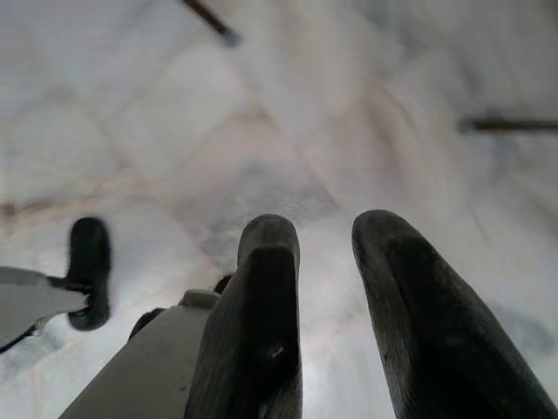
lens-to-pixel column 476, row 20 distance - 88.1 cm
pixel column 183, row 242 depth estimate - 64.8 cm
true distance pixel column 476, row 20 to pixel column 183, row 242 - 89.8 cm
